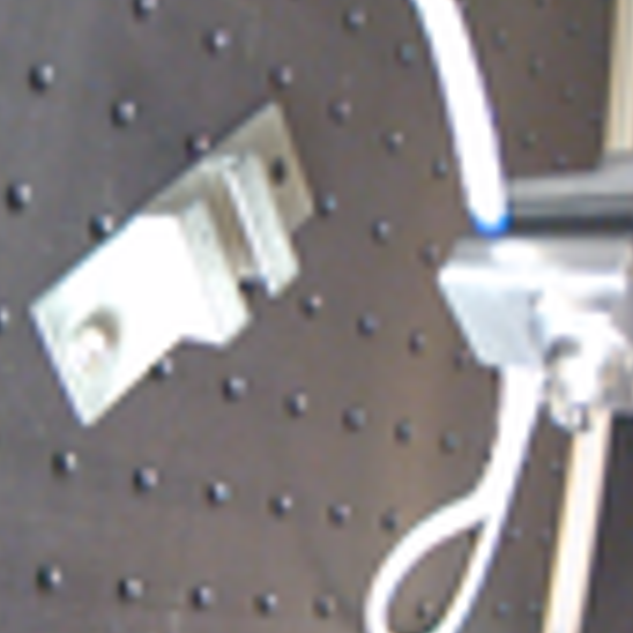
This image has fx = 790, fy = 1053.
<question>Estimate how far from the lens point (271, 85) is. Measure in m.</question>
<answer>0.238 m</answer>
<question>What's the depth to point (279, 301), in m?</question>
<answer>0.245 m</answer>
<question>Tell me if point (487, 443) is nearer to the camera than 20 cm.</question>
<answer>no</answer>
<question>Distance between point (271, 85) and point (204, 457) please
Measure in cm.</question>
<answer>8.7 cm</answer>
